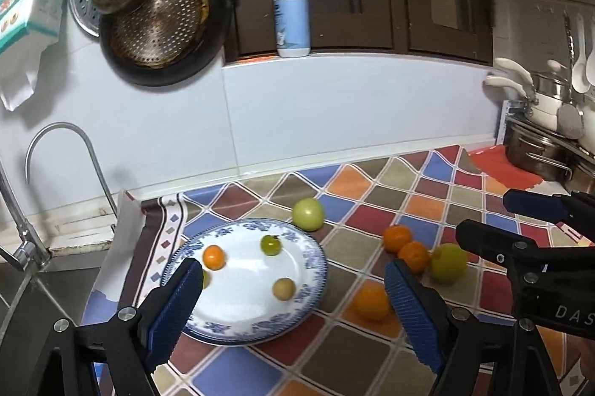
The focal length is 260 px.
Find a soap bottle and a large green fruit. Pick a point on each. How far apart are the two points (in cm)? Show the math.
Soap bottle: at (292, 14), depth: about 36.9 cm
Large green fruit: at (308, 213), depth: about 37.4 cm
Offset in the image plane: about 33.4 cm
Depth offset = 37.4 - 36.9 = 0.5 cm
Total distance = sqrt(offset in the image plane^2 + depth offset^2) = sqrt(33.4^2 + 0.5^2) = 33.4 cm
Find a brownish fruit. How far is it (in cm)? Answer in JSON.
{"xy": [284, 289], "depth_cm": 27.5}
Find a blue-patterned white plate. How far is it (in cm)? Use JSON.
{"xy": [254, 327], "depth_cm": 24.3}
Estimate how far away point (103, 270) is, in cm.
29.1
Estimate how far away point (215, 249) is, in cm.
32.8
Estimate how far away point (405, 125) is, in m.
0.51
